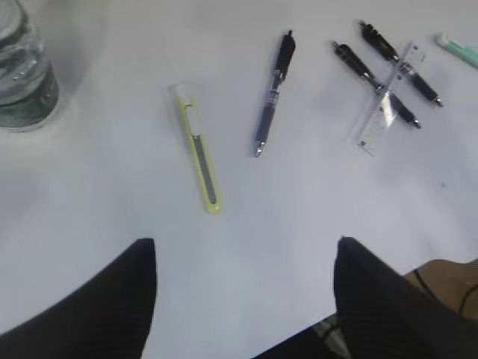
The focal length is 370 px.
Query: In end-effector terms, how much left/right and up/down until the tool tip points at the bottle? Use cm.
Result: left 13.6 cm / up 3.6 cm
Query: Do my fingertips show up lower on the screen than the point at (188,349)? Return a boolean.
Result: false
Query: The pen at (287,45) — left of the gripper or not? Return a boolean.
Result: false
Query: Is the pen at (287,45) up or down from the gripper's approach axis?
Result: up
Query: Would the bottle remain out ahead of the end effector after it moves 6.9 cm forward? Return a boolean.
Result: true
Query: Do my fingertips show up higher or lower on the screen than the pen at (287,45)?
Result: lower
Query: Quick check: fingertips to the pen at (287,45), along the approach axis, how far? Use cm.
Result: around 31.7 cm
